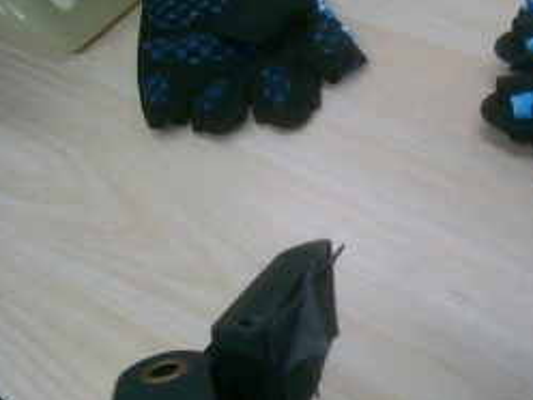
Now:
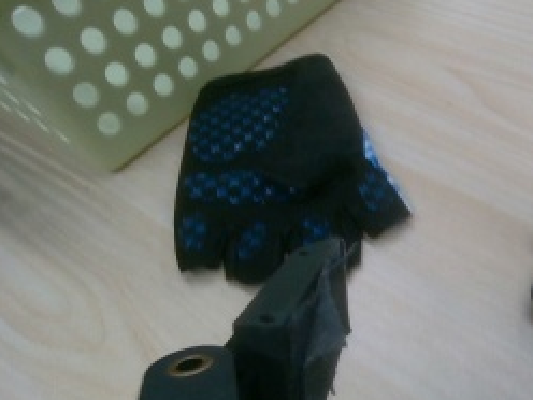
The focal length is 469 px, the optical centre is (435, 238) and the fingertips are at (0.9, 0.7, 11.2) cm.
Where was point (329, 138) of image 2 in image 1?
out of view
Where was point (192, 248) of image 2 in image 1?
[157, 103]
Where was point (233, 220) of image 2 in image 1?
[195, 77]
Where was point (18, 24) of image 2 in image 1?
out of view
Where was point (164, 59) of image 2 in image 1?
out of view
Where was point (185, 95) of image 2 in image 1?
out of view
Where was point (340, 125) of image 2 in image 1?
out of view
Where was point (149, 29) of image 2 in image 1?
out of view
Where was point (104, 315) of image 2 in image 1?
[82, 172]
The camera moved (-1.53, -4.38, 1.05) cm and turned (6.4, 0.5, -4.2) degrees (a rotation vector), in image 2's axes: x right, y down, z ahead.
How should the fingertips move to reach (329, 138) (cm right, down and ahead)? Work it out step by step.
Match in image 1: out of view, so can't triangulate
Depth ≈ 20.0 cm
Right of the camera = (x - centre x) · depth / focal length = (329 - 435) · 20.0 / 469 = -4.5 cm
Down from the camera = (y - centre y) · depth / focal length = (138 - 238) · 20.0 / 469 = -4.3 cm
Offset = (right, down, depth) - fingertips = (-4.5, -4.3, 20.0) - (0.9, 0.7, 11.2) = (-5.4, -5.0, 8.8) cm
Between the fingers? no
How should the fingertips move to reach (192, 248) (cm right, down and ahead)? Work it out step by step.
Match in image 1: (157, 103)
Lens distortion: small
Corrected for the turn = (157, 103) rotated by (-6.4, -0.5, 4.2) degrees = (168, 138)
Parallax in y = 138 - 248 = -110 px
Pixels from centre = 138 - 238 = -100 px
Depth = (focal length · move down - pixels from centre · move ahead) / parallax = (469 · (-4.38) - (-100) · 1.05) / (-110) = (-2054.22 - (-105)) / (-110) = -1949.22 / (-110) = 17.7 cm
Right of the camera = (x - centre x) · depth / focal length = (192 - 435) · 17.7 / 469 = -9.2 cm
Down from the camera = (y - centre y) · depth / focal length = (248 - 238) · 17.7 / 469 = 0.4 cm
Offset = (right, down, depth) - fingertips = (-9.2, 0.4, 17.7) - (0.9, 0.7, 11.2) = (-10.1, -0.3, 6.5) cm
Between the fingers? no
